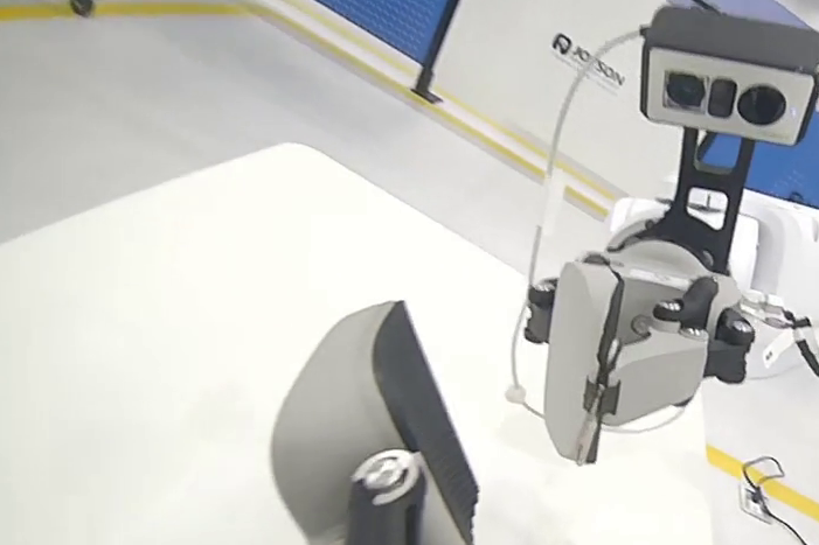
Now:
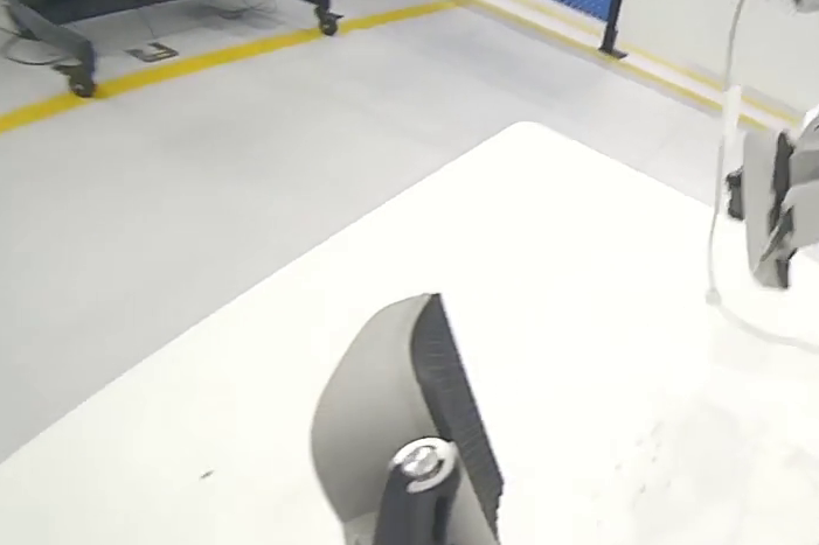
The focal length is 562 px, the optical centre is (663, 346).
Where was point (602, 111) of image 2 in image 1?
[408, 153]
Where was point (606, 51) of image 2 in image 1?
[420, 94]
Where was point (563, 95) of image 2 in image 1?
[366, 129]
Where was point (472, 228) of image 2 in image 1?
[208, 254]
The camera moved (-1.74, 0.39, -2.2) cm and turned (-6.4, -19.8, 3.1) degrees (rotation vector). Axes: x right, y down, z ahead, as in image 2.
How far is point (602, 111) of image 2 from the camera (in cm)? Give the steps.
In image 1: (408, 153)
Lens distortion: small
Corrected for the turn = (408, 153) rotated by (6.4, 19.8, -3.1) degrees = (601, 110)
Parallax in x = 601 − 602 = -1 px, too small to triangulate
Depth by eye ≈ 248.8 cm
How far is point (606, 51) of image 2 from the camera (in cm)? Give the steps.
In image 1: (420, 94)
Lens distortion: small
Corrected for the turn = (420, 94) rotated by (6.4, 19.8, -3.1) degrees = (607, 49)
Parallax in y = 49 − 51 = -2 px, too small to triangulate
Depth by eye ≈ 298.4 cm
